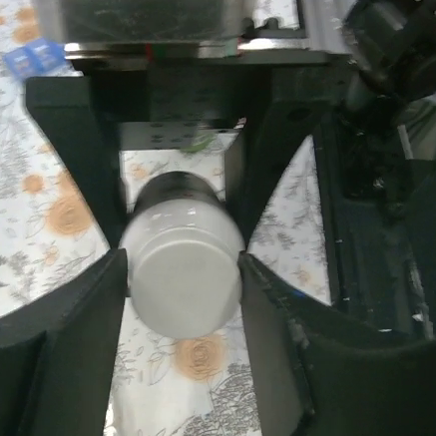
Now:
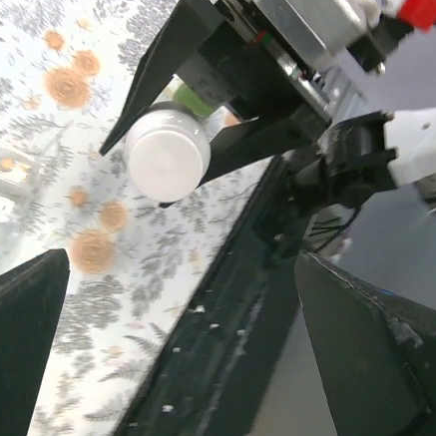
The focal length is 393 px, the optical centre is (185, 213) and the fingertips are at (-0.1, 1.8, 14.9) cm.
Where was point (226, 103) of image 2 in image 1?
[202, 129]
